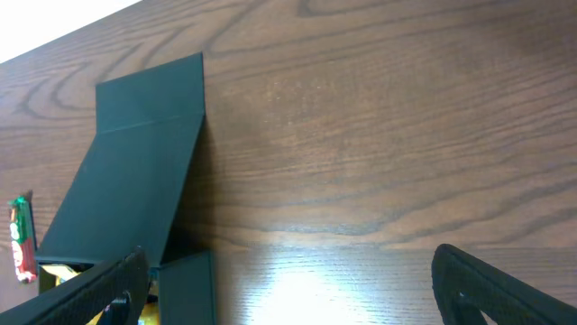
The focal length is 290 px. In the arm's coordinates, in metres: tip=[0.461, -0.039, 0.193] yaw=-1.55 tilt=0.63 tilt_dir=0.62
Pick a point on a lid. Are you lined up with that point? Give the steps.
Lid: pixel (114, 215)
Where the gripper would land if lowered straight down: (367, 213)
Offset right in the picture ≈ -0.272 m
Offset up in the picture ≈ -0.008 m
Picture right, in the arm's axes = (cos(yaw), sin(yaw)) = (cos(-1.55), sin(-1.55)) = (0.021, -1.000)
Picture up, in the arm's axes = (-sin(yaw), cos(yaw)) = (1.000, 0.021)
Move = offset right * picture right + offset up * picture up = -0.272 * (0.021, -1.000) + (-0.008) * (1.000, 0.021) = (-0.014, 0.272) m
Target = tip + move = (0.461, -0.039) + (-0.014, 0.272) = (0.447, 0.233) m
Length of the move = sqrt((-0.014)^2 + 0.272^2) = 0.272 m
Lined up (within 0.02 m)? 0.272 >= 0.02, so no
